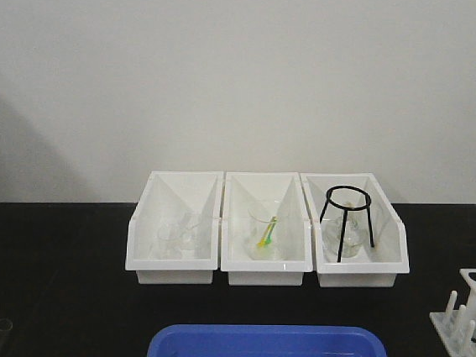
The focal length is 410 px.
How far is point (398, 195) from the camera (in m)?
0.973
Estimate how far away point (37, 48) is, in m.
0.833
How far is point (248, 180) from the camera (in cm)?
87.4
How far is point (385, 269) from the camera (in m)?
0.695
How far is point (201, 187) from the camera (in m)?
0.882
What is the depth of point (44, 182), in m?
0.962
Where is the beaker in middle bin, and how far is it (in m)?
(264, 217), 0.894 m
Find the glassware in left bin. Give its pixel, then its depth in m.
(171, 241), 0.824 m
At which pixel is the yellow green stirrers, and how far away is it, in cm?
(266, 239), 80.7 cm
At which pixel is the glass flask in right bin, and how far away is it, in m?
(353, 244), 0.813 m
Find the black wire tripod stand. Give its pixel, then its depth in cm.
(368, 196), 84.1 cm
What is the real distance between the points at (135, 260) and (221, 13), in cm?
48.6
